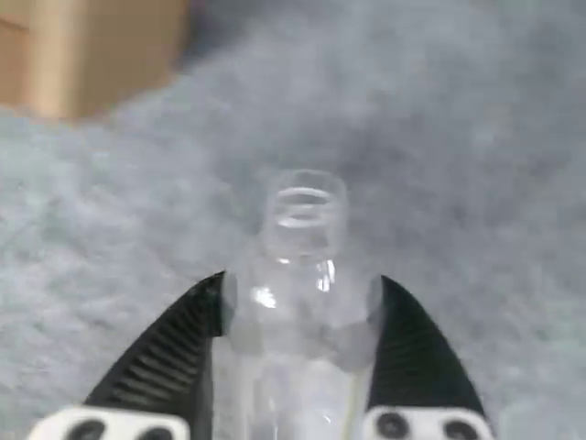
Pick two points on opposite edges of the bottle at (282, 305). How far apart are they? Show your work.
Actual size ≈ 4.6 cm
Endpoints: (223, 305), (381, 305)
Size in the image = 381 − 223 = 158 px
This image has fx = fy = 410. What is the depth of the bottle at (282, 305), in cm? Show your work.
Depth = focal length × actual size ÷ size in the image = 410 × 4.6 ÷ 158 = 11.9 cm
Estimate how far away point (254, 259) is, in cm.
13.2
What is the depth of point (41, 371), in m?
0.172
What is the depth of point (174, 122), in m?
0.120
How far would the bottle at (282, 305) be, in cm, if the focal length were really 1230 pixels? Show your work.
Depth = focal length × actual size ÷ size in the image = 1230 × 4.6 ÷ 158 = 35.8 cm
